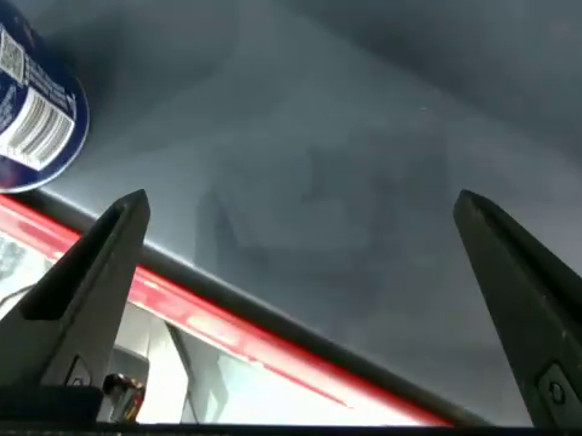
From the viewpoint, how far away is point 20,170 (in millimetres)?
146

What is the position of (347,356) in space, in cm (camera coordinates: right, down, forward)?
(2.5, 6.2, 17.9)

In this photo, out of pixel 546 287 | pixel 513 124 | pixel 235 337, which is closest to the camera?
pixel 546 287

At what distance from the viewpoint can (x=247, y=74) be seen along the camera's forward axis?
0.630ft

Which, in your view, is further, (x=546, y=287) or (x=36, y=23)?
(x=36, y=23)

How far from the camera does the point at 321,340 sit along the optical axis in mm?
178

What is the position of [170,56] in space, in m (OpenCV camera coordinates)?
(-0.057, -0.077, 0.186)

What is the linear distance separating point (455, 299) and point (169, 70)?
0.564 feet

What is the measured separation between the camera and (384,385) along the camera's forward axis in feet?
0.59

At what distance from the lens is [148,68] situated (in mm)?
183

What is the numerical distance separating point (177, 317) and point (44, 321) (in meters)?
0.10

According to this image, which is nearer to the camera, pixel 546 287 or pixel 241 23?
pixel 546 287

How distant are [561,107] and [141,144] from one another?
0.21 metres

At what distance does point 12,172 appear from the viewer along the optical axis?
14.4 centimetres

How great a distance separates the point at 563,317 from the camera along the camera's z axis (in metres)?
0.09

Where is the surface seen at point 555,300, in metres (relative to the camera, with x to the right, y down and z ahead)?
(0.059, 0.018, 0.091)

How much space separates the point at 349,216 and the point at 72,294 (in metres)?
0.13

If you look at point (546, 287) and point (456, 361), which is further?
point (456, 361)

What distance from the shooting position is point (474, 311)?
19.1cm

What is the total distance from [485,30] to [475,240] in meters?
0.15

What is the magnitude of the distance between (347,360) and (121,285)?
11.0 centimetres

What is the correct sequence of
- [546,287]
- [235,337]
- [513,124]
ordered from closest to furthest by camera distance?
[546,287], [235,337], [513,124]

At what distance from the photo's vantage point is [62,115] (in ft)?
0.49
